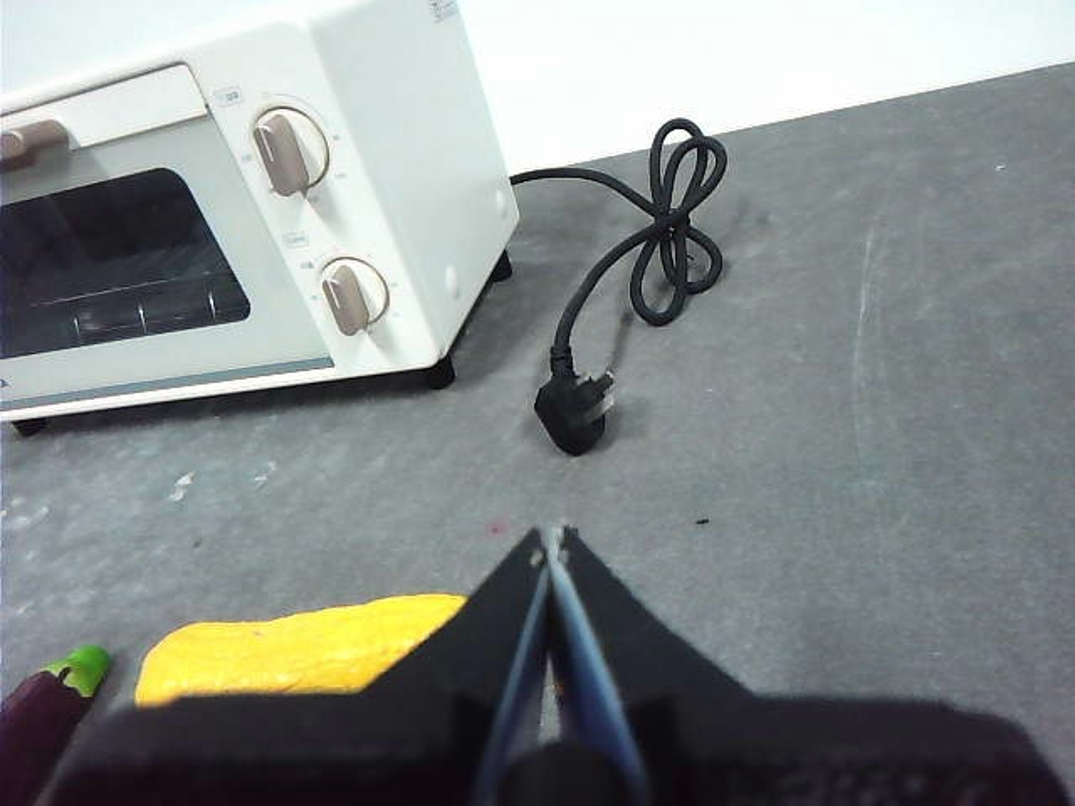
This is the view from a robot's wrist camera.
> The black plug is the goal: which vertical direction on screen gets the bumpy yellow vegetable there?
up
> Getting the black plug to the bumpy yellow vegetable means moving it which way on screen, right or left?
left
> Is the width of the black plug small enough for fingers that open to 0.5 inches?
no
